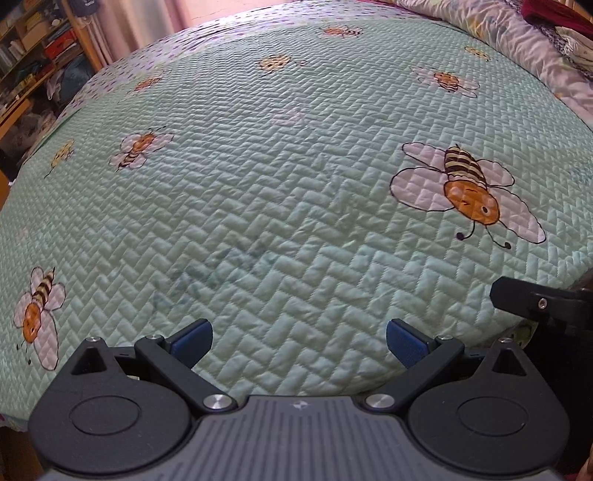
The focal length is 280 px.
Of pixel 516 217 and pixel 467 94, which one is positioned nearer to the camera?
pixel 516 217

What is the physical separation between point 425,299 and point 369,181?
0.138 metres

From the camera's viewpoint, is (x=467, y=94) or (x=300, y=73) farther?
(x=300, y=73)

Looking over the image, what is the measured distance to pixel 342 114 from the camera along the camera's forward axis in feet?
1.183

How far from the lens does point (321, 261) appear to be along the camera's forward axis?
247mm

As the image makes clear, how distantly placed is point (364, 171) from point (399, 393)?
0.265 m

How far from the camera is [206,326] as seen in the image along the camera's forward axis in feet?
0.431

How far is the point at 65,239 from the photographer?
12.57 inches

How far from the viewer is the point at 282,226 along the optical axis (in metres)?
0.272

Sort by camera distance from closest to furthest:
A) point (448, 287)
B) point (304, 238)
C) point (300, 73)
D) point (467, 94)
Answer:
point (448, 287), point (304, 238), point (467, 94), point (300, 73)

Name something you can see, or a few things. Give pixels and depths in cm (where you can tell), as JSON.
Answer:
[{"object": "pale green quilted bedspread", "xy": [281, 177], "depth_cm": 30.6}, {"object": "lilac patterned duvet", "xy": [510, 41]}]

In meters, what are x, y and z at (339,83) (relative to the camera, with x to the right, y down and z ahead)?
(0.069, -0.305, 0.419)

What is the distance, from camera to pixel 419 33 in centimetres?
59.3

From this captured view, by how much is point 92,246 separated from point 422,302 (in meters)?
0.394

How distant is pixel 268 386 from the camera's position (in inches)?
7.86

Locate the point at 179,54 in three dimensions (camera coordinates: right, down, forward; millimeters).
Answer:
(-446, -745, 746)

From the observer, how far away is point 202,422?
0.053 m

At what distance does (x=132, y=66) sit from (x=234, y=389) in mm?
1333
